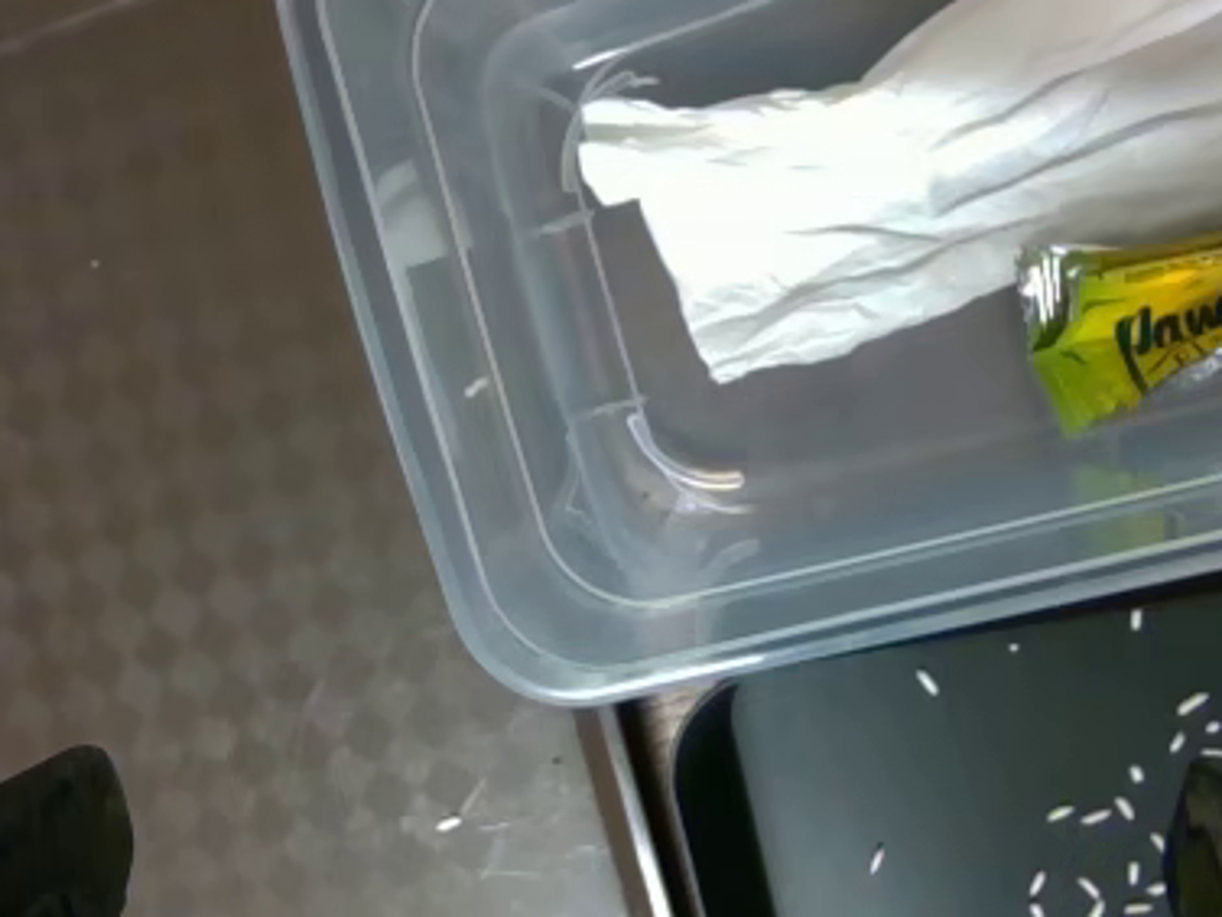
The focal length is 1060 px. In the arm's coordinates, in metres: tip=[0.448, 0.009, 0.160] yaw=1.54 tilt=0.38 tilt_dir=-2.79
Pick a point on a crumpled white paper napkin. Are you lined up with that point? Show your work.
Crumpled white paper napkin: pixel (1070, 76)
Where the gripper would land: (699, 662)
Offset right in the picture ≈ 0.068 m
Offset up in the picture ≈ 0.105 m
Picture right, in the arm's axes = (cos(yaw), sin(yaw)) = (cos(1.54), sin(1.54)) = (0.031, 1.000)
Picture up, in the arm's axes = (-sin(yaw), cos(yaw)) = (-1.000, 0.031)
Move = offset right × picture right + offset up × picture up = 0.068 × (0.031, 1.000) + 0.105 × (-1.000, 0.031) = (-0.103, 0.071) m
New position = tip + move = (0.448, 0.009) + (-0.103, 0.071) = (0.345, 0.080) m
Length of the move = √((-0.103)² + 0.071²) = 0.125 m
Lined up (within 0.02 m)? 0.125 ≥ 0.02, so no
